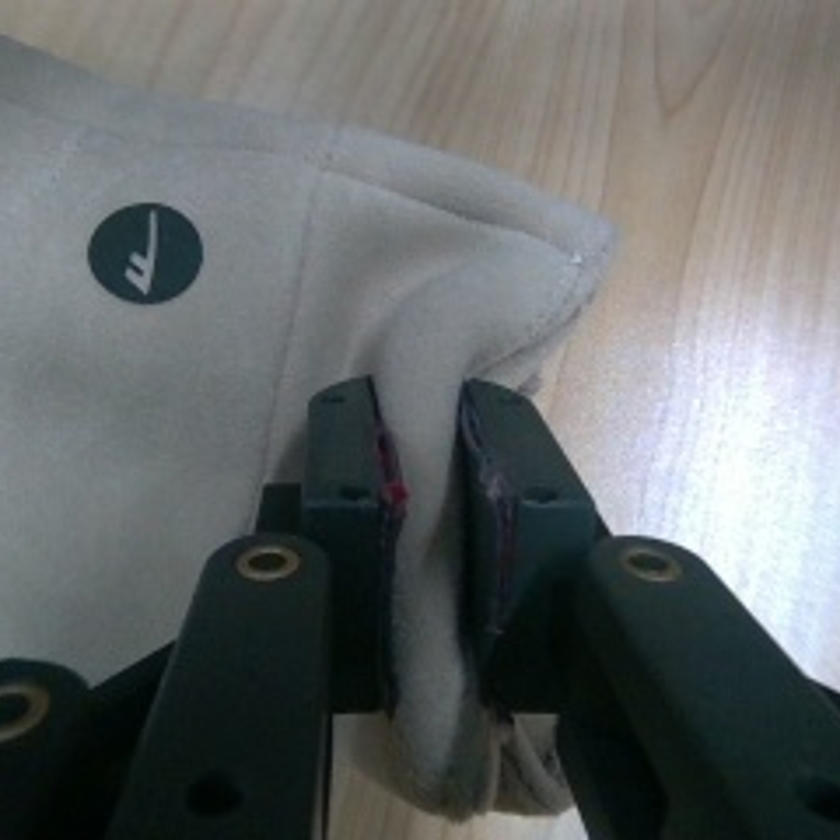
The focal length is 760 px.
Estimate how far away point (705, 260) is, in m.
0.165
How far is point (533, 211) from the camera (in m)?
0.133
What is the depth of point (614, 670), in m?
0.064
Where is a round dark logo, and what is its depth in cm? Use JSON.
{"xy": [145, 253], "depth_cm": 13.4}
